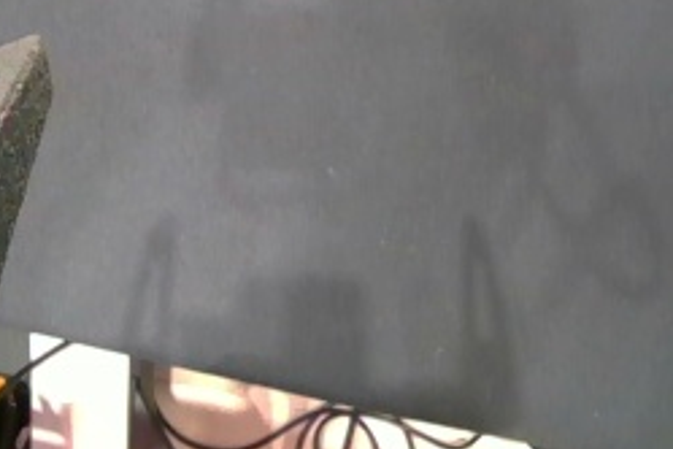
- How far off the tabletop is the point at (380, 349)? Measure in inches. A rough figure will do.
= 0
